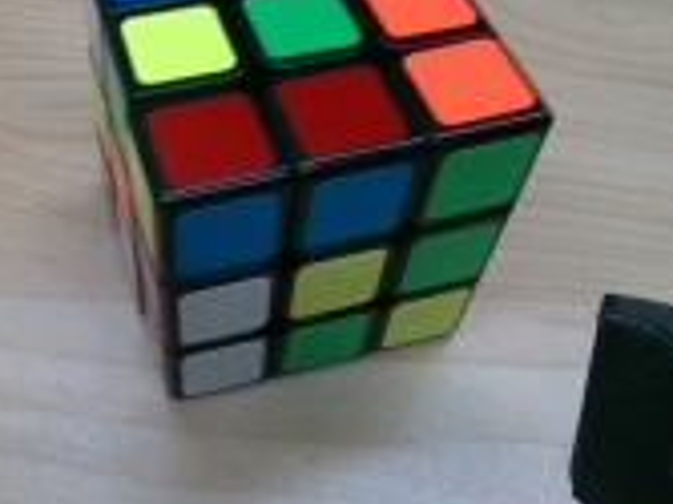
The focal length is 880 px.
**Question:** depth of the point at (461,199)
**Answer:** 133 millimetres

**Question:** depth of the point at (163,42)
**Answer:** 126 millimetres

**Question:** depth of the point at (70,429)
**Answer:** 148 millimetres

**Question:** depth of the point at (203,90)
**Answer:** 121 millimetres

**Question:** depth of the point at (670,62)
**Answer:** 227 millimetres

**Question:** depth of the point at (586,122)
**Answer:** 211 millimetres

